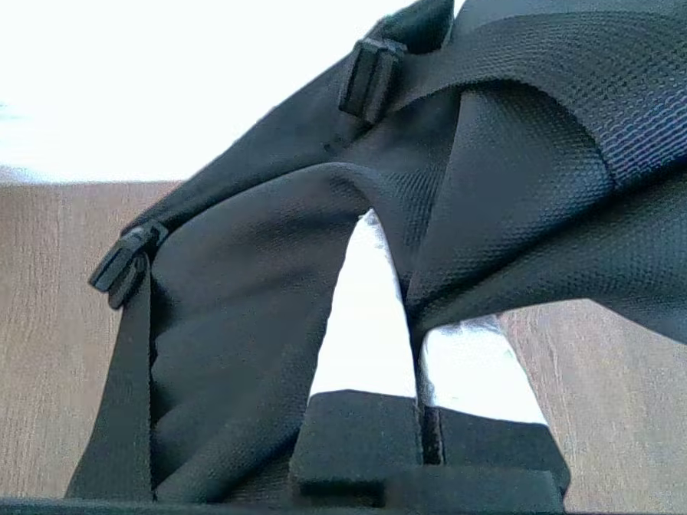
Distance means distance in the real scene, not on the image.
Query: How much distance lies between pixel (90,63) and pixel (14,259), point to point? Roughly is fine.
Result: about 0.39 m
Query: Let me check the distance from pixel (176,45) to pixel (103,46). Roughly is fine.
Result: about 0.07 m
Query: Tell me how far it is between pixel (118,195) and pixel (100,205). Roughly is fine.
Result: about 0.03 m
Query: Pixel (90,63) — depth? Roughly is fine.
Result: about 0.52 m
